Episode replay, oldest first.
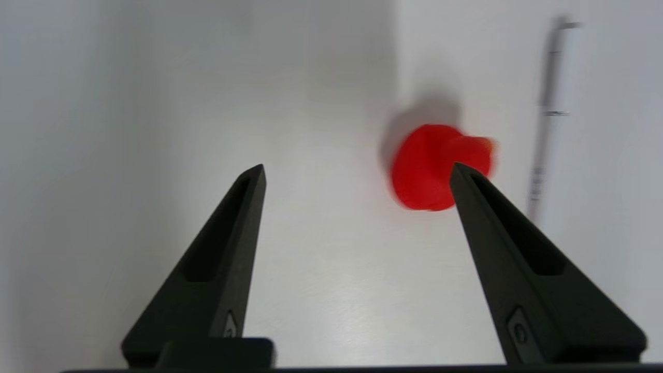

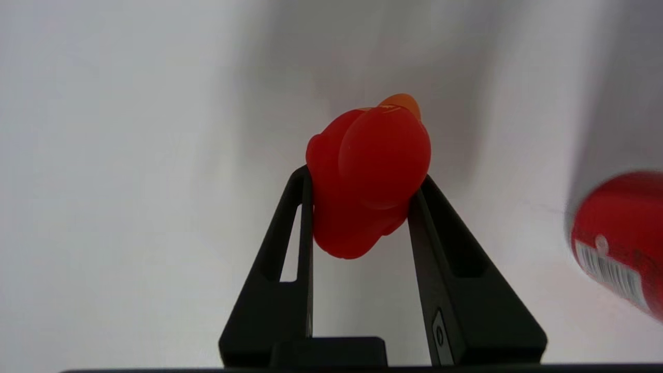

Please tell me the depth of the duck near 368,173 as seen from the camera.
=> 94 mm
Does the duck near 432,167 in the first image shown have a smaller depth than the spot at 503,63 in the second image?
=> No
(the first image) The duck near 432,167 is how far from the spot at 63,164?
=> 196 mm
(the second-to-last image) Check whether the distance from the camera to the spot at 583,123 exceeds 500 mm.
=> No
